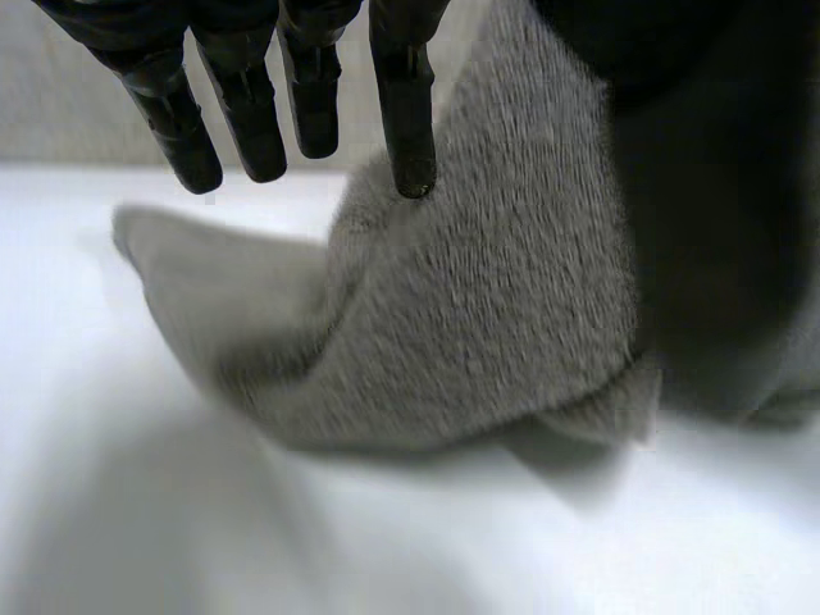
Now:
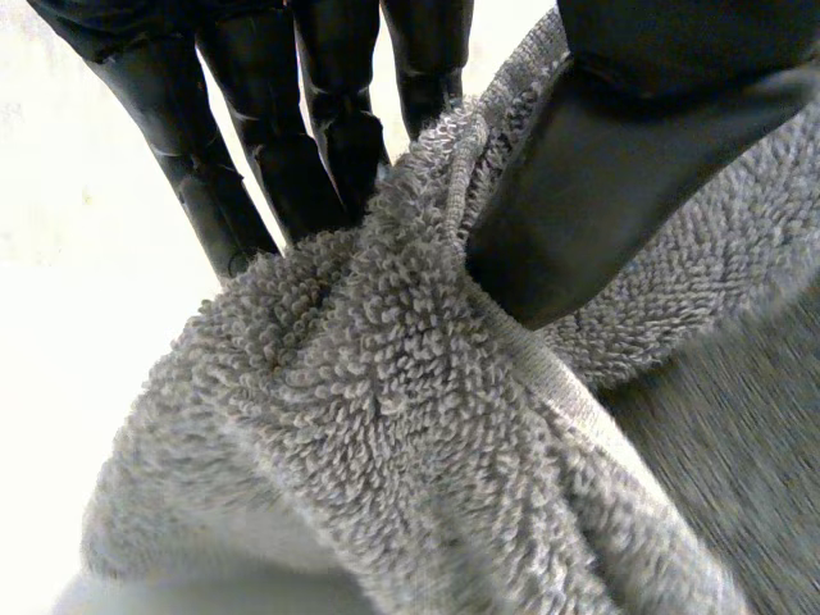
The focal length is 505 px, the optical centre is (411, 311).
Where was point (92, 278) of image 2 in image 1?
out of view
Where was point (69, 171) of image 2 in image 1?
out of view
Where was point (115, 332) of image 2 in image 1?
[28, 197]
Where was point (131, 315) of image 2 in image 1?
[37, 182]
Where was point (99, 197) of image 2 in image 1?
out of view
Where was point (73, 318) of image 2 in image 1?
out of view
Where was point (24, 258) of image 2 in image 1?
out of view
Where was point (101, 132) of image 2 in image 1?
out of view
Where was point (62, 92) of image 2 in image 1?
out of view
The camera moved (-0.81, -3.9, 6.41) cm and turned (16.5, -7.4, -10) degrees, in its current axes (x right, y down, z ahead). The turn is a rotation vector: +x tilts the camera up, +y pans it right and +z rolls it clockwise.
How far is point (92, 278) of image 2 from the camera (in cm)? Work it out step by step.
Same point in image 1: out of view, so can't triangulate
Depth by eye ≈ 58.2 cm
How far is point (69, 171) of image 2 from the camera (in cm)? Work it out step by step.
Same point in image 1: out of view, so can't triangulate
Depth by eye ≈ 54.9 cm
